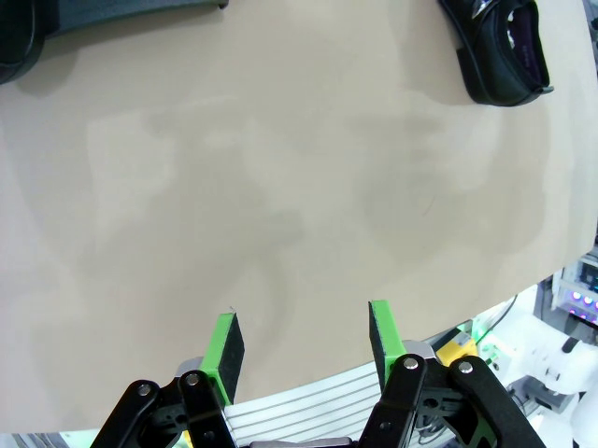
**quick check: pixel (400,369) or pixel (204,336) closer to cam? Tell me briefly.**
Going with pixel (400,369).

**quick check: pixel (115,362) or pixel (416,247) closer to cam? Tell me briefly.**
Going with pixel (115,362).

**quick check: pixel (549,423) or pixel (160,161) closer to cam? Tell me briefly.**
Going with pixel (160,161).

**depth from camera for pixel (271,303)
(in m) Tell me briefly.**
Roughly 0.331 metres.

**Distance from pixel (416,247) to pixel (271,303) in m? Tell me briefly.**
Approximately 0.175 metres.

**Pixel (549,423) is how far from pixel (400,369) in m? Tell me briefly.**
Roughly 3.307 metres in a straight line.

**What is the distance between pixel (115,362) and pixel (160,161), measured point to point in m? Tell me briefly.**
It comes to 0.206 metres.

